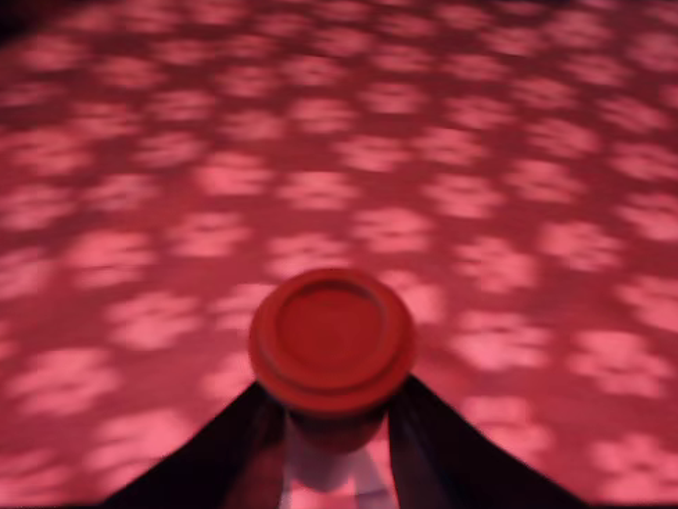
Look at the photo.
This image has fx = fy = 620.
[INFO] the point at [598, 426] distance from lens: 23 centimeters
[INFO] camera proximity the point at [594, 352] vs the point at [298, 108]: the point at [594, 352]
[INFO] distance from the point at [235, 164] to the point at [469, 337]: 15 centimeters
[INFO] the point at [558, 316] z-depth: 26 centimeters
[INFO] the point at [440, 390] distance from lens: 24 centimeters
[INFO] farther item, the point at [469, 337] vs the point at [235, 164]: the point at [235, 164]
